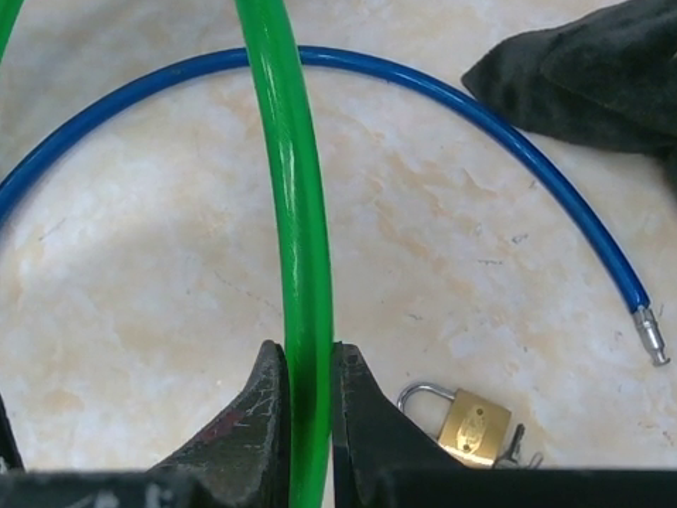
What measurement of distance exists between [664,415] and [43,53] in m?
0.46

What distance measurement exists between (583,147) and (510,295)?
0.370ft

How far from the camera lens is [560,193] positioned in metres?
0.38

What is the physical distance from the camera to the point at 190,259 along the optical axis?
368mm

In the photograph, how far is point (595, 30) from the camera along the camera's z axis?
0.35 meters

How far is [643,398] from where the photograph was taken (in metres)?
0.34

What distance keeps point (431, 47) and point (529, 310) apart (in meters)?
0.19

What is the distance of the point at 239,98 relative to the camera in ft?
1.34

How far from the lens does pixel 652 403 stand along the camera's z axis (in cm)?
33.5

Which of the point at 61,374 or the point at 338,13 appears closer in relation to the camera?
the point at 61,374

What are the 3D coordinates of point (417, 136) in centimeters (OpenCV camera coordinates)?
(5.1, -7.5, 39.7)

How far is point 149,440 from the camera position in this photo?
330mm

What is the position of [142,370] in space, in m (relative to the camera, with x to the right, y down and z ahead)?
(-0.111, 0.066, 0.344)

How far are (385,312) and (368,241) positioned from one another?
4.5cm

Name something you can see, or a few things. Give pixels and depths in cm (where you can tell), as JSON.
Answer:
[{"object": "brass padlock", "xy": [478, 428], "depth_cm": 31.9}, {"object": "green cable", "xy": [281, 126]}]

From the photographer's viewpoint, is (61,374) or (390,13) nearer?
(61,374)

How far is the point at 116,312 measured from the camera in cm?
35.6

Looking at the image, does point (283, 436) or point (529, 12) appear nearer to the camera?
point (283, 436)
